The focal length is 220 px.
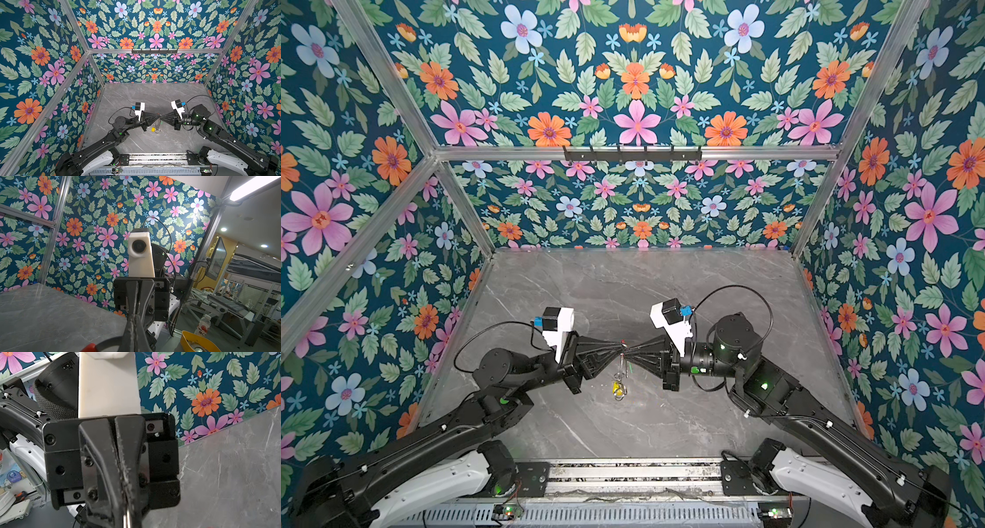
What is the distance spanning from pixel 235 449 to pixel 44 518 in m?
0.610

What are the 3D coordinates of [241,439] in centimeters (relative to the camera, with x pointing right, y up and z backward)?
(29.4, 0.4, -67.1)

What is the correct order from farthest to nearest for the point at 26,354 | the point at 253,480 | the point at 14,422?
the point at 26,354, the point at 253,480, the point at 14,422

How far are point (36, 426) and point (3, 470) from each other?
60.5cm

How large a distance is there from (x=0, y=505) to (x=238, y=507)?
0.731 metres

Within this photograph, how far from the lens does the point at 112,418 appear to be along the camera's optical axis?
157mm

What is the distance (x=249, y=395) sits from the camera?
0.784 metres

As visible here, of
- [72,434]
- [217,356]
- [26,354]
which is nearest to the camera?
[72,434]

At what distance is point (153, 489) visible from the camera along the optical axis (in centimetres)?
16.8

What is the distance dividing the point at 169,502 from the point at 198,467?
49.3 cm

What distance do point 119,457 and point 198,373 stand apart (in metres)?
0.671

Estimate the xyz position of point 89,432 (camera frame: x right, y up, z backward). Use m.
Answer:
(-0.031, 0.004, -0.133)

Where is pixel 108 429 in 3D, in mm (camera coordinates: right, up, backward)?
(-20, 6, -136)

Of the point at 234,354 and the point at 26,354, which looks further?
the point at 234,354

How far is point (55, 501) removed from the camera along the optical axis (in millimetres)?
167

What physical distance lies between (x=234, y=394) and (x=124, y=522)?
0.777m

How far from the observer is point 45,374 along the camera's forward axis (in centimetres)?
22.6

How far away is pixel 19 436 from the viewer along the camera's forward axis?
43.5 cm

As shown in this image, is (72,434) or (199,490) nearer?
(72,434)

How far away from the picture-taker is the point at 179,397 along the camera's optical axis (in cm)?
74.9

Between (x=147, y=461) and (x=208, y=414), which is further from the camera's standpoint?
(x=208, y=414)

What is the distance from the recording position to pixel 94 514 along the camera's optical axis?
5.11 inches

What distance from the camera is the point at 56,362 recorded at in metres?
0.227
